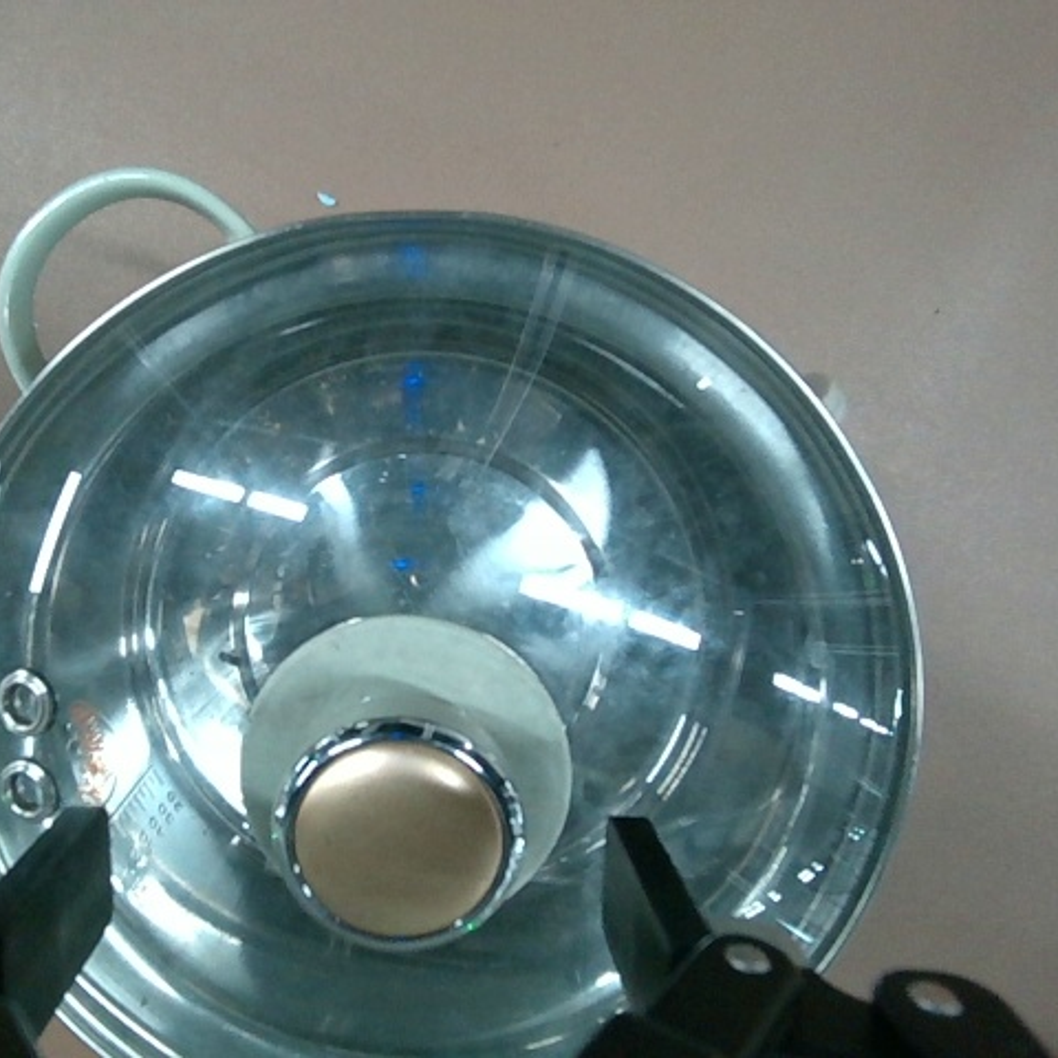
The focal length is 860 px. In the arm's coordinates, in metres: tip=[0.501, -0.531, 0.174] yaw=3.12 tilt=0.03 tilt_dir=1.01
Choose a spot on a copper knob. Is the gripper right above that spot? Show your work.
Copper knob: at (402, 836)
Going straight down, the gripper lands at: (358, 861)
Gap right in the image ≈ 0.010 m
Gap up in the image ≈ 0.011 m
Image right, in the arm's axes = (cos(yaw), sin(yaw)) = (cos(3.12), sin(3.12)) = (-1.000, 0.022)
Image up, in the arm's axes = (-sin(yaw), cos(yaw)) = (-0.022, -1.000)
Move = gap right × image right + gap up × image up = 0.010 × (-1.000, 0.022) + 0.011 × (-0.022, -1.000) = (-0.010, -0.011) m
Target = tip + move = (0.501, -0.531) + (-0.010, -0.011) = (0.491, -0.542) m
Length of the move = √((-0.010)² + (-0.011)²) = 0.015 m
Lined up (within 0.02 m)? 0.015 < 0.02, so yes
